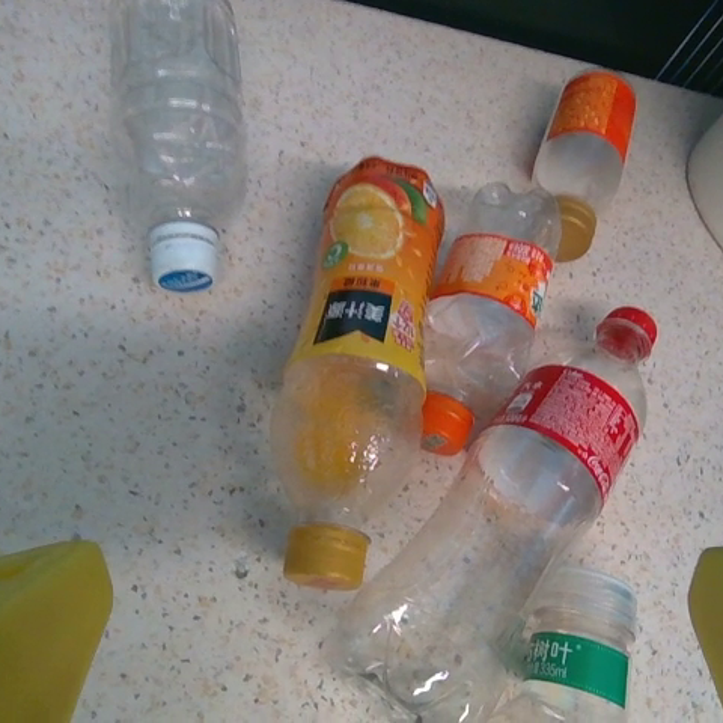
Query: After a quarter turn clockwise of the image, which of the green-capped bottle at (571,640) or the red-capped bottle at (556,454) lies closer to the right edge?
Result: the red-capped bottle
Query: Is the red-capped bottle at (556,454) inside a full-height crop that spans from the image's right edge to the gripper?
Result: yes
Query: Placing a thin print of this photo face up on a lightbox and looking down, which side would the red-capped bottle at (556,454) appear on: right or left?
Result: right
